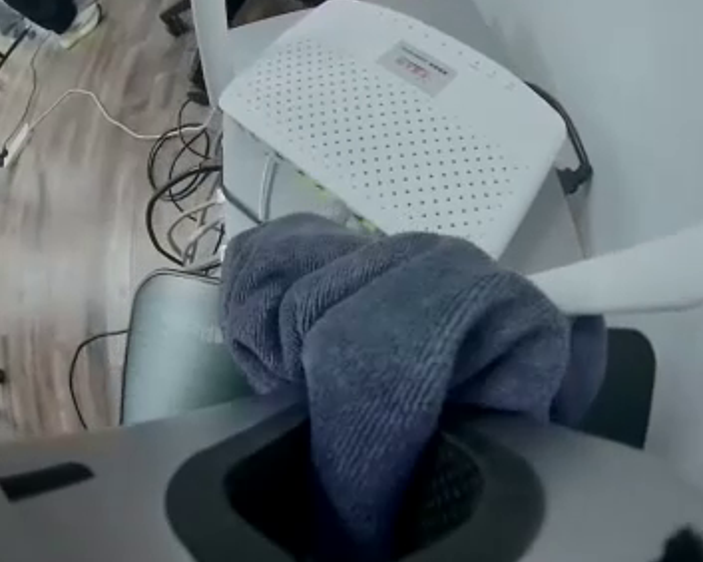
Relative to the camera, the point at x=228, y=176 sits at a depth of 18.5 centimetres.
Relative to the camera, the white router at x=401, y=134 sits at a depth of 13.2 centimetres.
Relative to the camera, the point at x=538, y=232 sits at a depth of 15.8 centimetres.
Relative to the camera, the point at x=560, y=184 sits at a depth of 15.8 centimetres.
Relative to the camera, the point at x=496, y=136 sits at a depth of 12.7 centimetres.
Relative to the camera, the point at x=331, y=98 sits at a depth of 13.8 centimetres.
